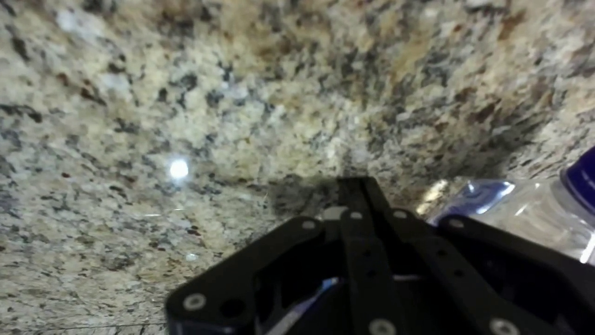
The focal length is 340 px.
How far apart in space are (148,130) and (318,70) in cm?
7.1

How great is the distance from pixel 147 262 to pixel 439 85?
0.193 m

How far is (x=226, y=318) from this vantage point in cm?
8.7

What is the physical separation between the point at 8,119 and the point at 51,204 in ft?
0.173

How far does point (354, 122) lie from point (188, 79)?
0.218ft

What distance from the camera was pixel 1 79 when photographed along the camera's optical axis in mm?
113

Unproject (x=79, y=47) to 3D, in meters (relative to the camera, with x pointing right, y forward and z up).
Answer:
(-0.069, 0.107, 0.038)

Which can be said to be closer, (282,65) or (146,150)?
(282,65)

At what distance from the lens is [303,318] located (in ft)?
0.269

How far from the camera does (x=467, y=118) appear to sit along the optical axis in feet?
0.473

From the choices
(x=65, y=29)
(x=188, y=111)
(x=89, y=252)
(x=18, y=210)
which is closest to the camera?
(x=65, y=29)

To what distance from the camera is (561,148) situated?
0.538 ft

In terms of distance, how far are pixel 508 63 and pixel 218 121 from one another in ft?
0.363

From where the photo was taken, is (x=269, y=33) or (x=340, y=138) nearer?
(x=269, y=33)

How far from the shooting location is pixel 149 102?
125mm

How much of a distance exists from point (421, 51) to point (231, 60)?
0.066 metres

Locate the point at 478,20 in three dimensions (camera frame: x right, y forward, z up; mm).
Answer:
(58, 112, 48)

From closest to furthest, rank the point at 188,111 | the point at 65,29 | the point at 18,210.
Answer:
the point at 65,29, the point at 188,111, the point at 18,210

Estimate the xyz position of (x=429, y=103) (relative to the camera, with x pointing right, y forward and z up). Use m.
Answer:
(0.052, 0.136, 0.026)

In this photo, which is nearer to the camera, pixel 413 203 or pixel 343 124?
pixel 343 124

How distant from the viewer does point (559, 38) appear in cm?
11.9

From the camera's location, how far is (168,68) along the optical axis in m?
0.115

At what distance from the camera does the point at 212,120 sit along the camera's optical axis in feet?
0.439
